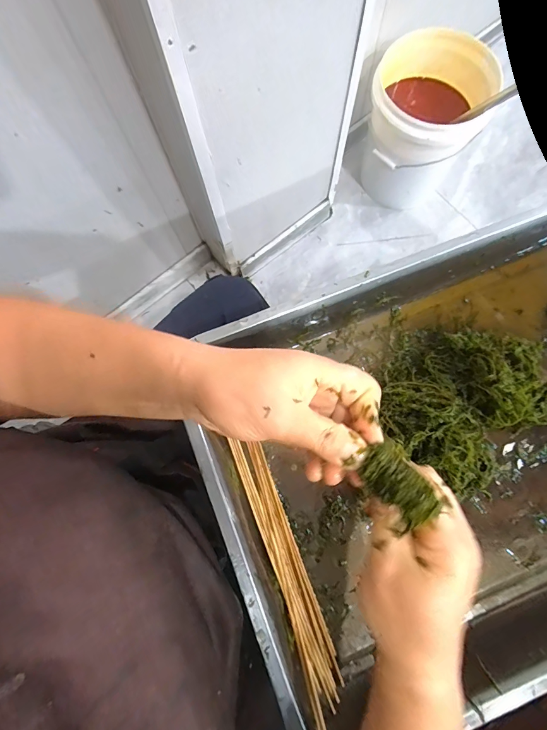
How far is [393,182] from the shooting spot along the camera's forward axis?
1145 millimetres

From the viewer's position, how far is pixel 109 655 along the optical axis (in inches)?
8.00

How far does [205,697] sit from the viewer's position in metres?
0.222

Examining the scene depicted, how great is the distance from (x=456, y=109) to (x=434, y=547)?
123.5 centimetres

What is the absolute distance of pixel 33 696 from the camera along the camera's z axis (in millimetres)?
168

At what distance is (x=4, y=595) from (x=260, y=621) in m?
0.206

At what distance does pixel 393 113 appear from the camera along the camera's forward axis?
91.3 centimetres

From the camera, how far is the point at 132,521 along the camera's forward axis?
0.813 feet

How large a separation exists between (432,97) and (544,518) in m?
1.110

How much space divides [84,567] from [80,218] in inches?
28.23

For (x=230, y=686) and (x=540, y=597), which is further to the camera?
(x=540, y=597)

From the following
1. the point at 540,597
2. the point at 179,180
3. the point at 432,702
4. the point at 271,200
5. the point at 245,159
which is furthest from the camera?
the point at 271,200

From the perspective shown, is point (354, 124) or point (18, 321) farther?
point (354, 124)

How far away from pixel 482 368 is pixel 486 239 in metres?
0.145

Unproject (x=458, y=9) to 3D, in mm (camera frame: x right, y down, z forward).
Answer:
(510, -977, 1013)

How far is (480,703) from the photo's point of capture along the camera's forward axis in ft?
0.990

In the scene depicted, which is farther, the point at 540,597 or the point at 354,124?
the point at 354,124

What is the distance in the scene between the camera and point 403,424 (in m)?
0.384

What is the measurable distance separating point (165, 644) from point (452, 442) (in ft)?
0.982

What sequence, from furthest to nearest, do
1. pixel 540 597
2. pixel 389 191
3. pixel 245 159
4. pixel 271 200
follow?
pixel 389 191 > pixel 271 200 > pixel 245 159 > pixel 540 597

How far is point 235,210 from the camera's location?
84.4cm

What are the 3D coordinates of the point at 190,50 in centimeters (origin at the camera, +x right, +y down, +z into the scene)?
(-11.0, -41.5, 48.9)

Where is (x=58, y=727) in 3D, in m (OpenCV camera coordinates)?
(-0.097, 0.163, 0.169)
